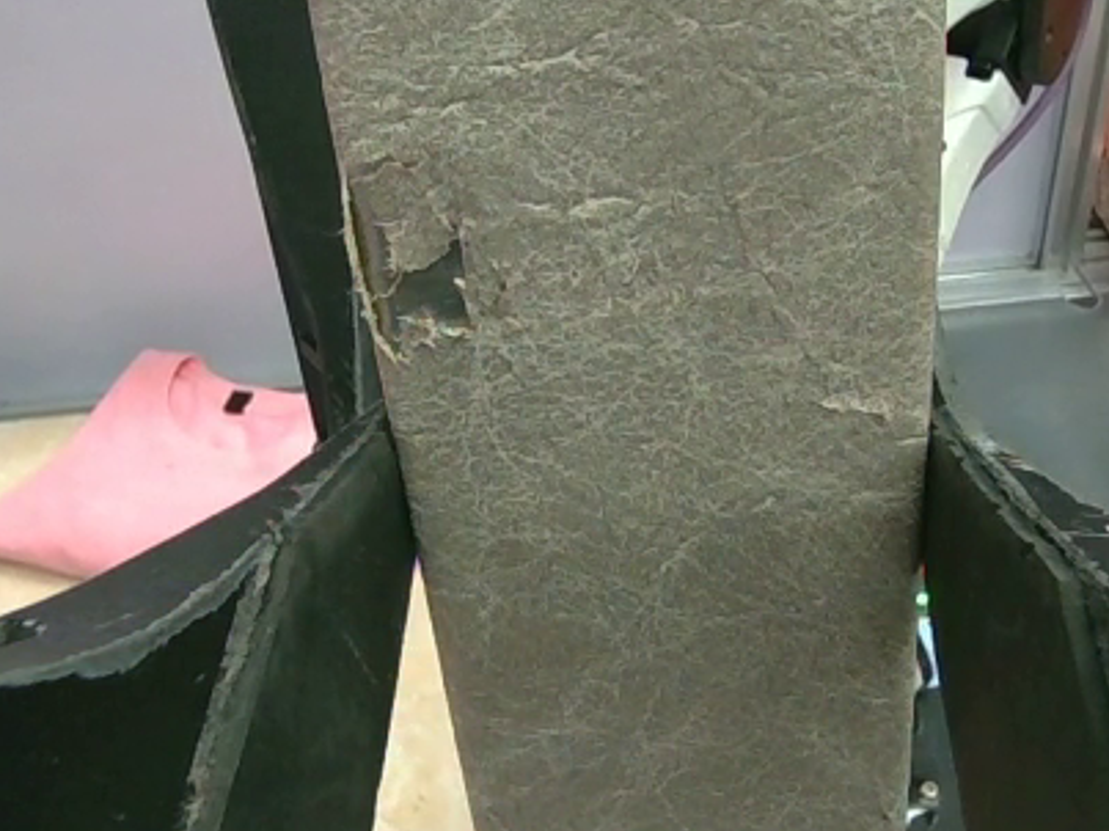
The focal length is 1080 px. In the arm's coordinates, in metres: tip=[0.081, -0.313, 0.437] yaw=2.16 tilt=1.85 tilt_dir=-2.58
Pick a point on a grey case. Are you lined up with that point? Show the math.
Grey case: pixel (637, 86)
Spot straight below the gripper: (673, 434)
Offset right in the image ≈ 0.003 m
Offset up in the image ≈ -0.010 m (measured parallel to the ground, though from here the point appears above the landing spot)
Image right, in the arm's axes = (cos(yaw), sin(yaw)) = (cos(2.16), sin(2.16)) = (-0.556, 0.831)
Image up, in the arm's axes = (-sin(yaw), cos(yaw)) = (-0.831, -0.556)
Move = offset right × image right + offset up × image up = 0.003 × (-0.556, 0.831) + (-0.010) × (-0.831, -0.556) = (0.007, 0.008) m
New position = tip + move = (0.081, -0.313) + (0.007, 0.008) = (0.088, -0.305) m
Length of the move = √(0.007² + 0.008²) = 0.011 m
Lined up (within 0.02 m)? 0.011 < 0.02, so yes
